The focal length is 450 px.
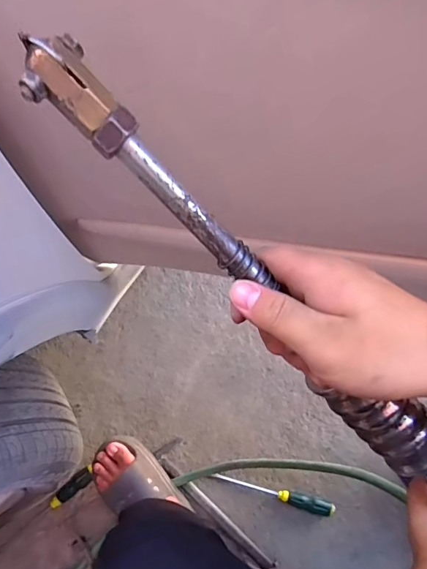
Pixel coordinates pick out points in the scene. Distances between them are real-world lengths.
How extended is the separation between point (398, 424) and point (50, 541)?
779mm

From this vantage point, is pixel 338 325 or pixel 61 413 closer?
pixel 338 325

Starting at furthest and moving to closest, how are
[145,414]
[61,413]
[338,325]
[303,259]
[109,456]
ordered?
1. [145,414]
2. [109,456]
3. [61,413]
4. [303,259]
5. [338,325]

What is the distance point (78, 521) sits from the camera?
811 mm

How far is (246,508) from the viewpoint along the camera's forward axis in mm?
824

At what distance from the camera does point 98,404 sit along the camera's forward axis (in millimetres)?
894

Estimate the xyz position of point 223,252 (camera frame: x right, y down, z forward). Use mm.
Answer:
(5, -14, 259)

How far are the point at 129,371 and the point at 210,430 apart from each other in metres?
0.210

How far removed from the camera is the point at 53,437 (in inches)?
21.12

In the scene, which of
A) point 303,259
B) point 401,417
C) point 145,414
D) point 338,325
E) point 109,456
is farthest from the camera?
point 145,414

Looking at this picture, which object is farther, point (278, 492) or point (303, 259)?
point (278, 492)

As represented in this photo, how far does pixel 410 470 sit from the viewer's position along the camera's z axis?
0.306m

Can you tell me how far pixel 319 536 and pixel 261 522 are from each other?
0.112 meters

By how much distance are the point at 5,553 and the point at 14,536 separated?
1.32 inches

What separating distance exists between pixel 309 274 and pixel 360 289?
2.8 cm

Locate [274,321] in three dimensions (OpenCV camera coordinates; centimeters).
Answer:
(3.2, 2.3, 24.3)

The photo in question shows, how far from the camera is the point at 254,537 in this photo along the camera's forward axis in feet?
2.634

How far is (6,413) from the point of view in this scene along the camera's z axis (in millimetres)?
480

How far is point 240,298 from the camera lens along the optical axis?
0.830 ft

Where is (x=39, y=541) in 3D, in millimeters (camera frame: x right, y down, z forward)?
(-334, 500, 794)

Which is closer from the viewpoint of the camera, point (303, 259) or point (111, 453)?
point (303, 259)

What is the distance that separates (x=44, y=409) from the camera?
54.5cm

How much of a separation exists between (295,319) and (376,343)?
0.041 metres
